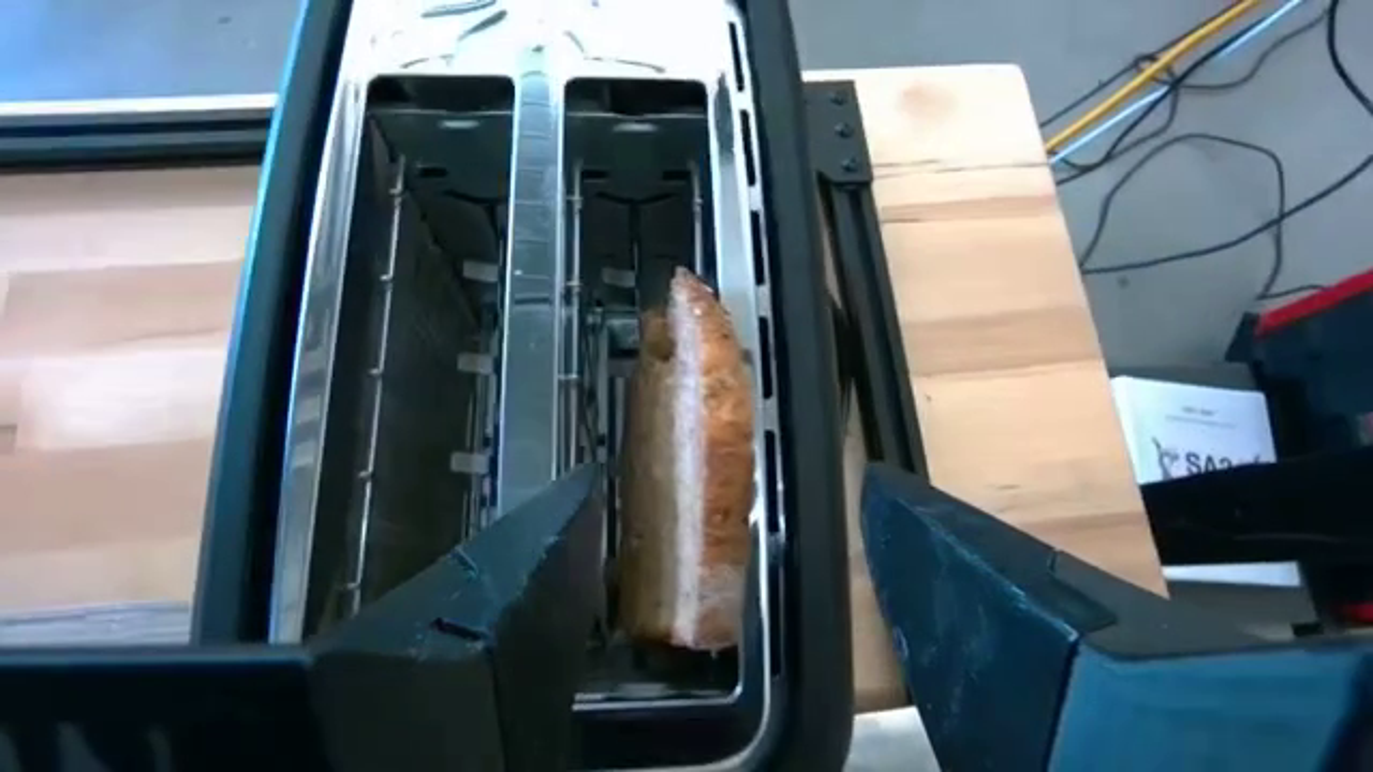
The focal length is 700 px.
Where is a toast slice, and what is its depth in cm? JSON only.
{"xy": [687, 464], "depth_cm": 14.2}
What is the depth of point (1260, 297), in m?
1.419
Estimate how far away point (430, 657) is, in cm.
5.0
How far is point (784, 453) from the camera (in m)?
0.149
